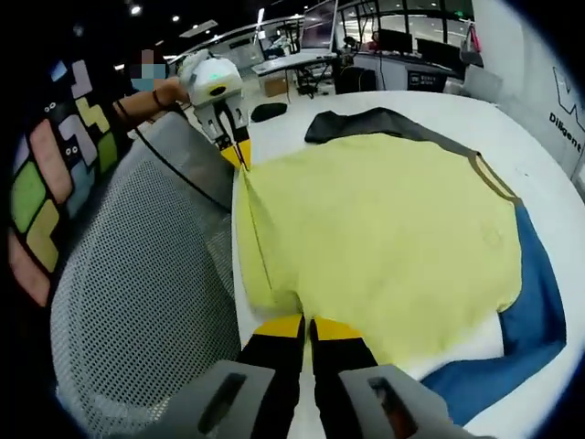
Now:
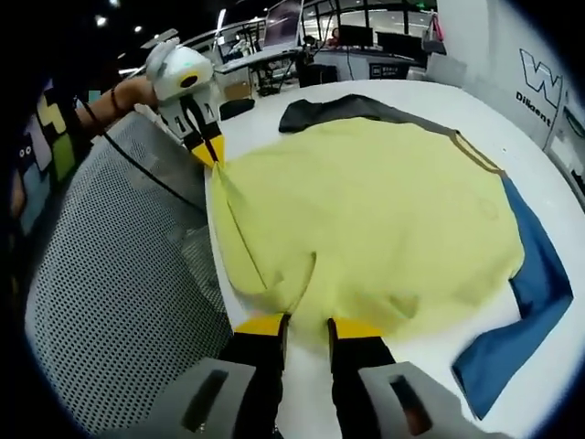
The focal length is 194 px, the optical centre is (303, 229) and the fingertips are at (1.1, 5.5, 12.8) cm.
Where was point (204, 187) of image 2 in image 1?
[232, 185]
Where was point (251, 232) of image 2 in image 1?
[267, 237]
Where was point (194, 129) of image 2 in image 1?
[224, 132]
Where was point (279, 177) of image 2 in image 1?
[296, 187]
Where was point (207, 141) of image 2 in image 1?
[236, 144]
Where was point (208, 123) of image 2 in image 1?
[238, 128]
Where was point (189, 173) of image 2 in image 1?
[220, 170]
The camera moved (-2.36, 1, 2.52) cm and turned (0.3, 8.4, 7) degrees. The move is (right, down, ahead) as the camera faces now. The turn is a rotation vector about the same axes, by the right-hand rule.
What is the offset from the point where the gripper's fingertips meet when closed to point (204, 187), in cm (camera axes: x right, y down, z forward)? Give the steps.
Match in image 1: (232, 185)
Lens distortion: too large to triangulate
Depth by eye ≈ 25.1 cm
Right of the camera ≈ -14.6 cm
Down from the camera ≈ -6.2 cm
Offset = (right, down, depth) - fingertips = (-14.6, -6.2, 25.1) - (1.1, 5.5, 12.8) = (-15.7, -11.7, 12.3) cm
Between the fingers? no
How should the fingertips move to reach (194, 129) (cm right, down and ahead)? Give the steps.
Match in image 1: (224, 132)
Lens distortion: too large to triangulate
Depth by eye ≈ 20.2 cm
Right of the camera ≈ -14.6 cm
Down from the camera ≈ -13.3 cm
Offset = (right, down, depth) - fingertips = (-14.6, -13.3, 20.2) - (1.1, 5.5, 12.8) = (-15.7, -18.8, 7.4) cm
Between the fingers? no
